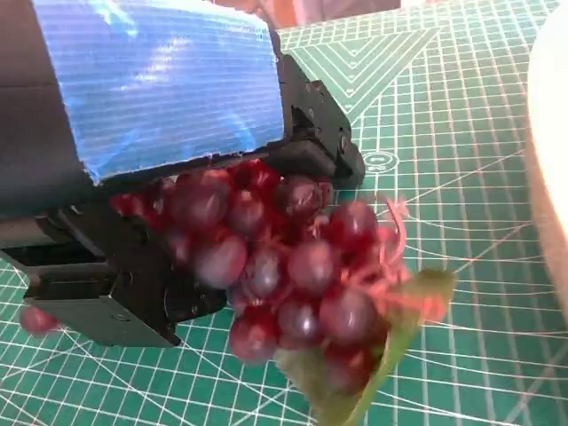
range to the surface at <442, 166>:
175 millimetres
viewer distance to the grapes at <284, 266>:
109 millimetres
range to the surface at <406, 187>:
171 millimetres
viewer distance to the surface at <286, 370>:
120 millimetres
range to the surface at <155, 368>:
144 millimetres
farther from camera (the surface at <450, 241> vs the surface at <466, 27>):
The surface at <466, 27>
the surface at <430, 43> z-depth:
252 millimetres
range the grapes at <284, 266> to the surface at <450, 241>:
80 millimetres
